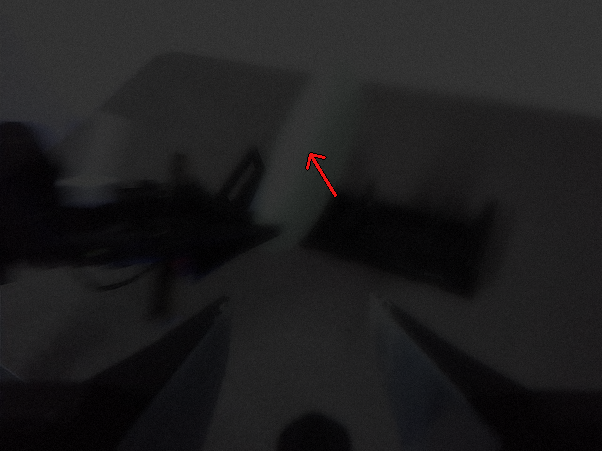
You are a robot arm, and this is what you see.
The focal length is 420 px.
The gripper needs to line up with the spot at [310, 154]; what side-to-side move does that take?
0.3 centimeters right
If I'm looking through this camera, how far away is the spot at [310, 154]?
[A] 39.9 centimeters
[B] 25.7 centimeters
[A]
